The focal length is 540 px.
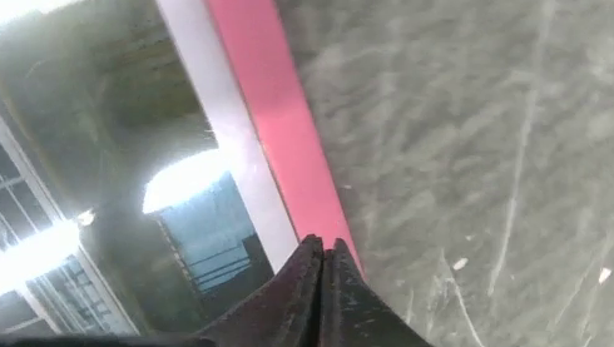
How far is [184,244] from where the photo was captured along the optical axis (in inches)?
8.93

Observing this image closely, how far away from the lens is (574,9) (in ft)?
0.767

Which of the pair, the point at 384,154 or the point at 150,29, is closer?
the point at 150,29

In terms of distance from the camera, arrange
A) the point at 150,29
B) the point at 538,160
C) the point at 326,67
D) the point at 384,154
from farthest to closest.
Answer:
1. the point at 538,160
2. the point at 384,154
3. the point at 326,67
4. the point at 150,29

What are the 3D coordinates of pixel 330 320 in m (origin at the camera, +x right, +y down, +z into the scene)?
(0.004, 0.024, 0.088)

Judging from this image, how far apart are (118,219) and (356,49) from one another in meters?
0.114

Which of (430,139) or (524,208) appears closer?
(430,139)

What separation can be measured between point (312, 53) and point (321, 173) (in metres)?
0.047

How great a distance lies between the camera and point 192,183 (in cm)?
21.7

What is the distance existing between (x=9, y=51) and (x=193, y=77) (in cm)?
5.8

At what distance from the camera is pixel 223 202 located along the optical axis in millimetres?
223

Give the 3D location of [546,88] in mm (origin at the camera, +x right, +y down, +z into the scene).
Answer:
(113, -40, 246)

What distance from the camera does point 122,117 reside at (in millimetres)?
201

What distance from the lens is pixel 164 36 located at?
0.636 feet

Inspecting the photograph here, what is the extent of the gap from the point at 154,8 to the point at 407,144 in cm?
11.7

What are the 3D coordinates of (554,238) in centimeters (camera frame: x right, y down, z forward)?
(13.6, 3.6, 28.7)

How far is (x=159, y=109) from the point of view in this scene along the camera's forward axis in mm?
203

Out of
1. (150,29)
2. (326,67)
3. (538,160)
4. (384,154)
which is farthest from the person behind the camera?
(538,160)

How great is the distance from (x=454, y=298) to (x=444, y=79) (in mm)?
122

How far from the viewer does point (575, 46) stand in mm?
242

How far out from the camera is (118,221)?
21.6 centimetres

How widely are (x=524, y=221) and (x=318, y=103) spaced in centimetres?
13.4

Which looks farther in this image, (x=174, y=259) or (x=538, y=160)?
(x=538, y=160)
